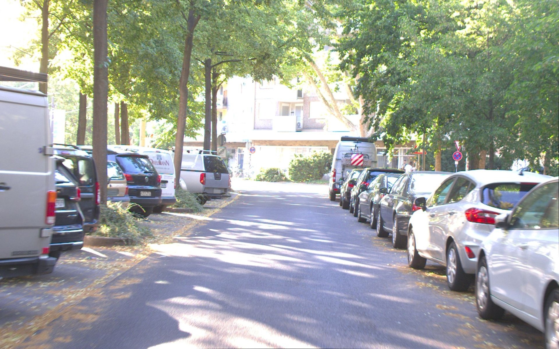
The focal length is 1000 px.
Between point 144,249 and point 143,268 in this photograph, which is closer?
point 143,268

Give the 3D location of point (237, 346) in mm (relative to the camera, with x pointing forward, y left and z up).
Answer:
(7993, 321, -1401)

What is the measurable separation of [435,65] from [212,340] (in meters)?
23.3

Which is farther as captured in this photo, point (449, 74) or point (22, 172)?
point (449, 74)

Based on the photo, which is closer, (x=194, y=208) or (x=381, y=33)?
(x=194, y=208)

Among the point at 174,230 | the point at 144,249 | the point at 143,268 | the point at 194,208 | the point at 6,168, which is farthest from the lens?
the point at 194,208

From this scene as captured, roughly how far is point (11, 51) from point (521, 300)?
41.6 meters

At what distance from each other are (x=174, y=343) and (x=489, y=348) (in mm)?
2619

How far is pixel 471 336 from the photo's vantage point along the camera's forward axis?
8869 millimetres

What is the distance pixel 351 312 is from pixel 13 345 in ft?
11.5

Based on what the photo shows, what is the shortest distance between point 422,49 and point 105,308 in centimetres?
2160

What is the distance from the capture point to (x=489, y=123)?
28532 mm

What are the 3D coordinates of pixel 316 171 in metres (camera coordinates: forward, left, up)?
(75.20, -2.93, -0.05)

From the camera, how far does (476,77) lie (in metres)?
28.5

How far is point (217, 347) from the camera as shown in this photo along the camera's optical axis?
26.3 ft

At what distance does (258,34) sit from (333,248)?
2763cm

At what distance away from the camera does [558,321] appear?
7242mm

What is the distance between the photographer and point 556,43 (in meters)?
22.2

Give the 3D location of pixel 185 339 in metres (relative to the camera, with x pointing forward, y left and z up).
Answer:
(8.37, 0.78, -1.41)

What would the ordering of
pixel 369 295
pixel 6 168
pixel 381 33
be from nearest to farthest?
pixel 6 168 → pixel 369 295 → pixel 381 33

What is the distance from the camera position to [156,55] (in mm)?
37243

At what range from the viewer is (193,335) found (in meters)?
8.58

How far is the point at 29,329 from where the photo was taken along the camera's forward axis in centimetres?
882
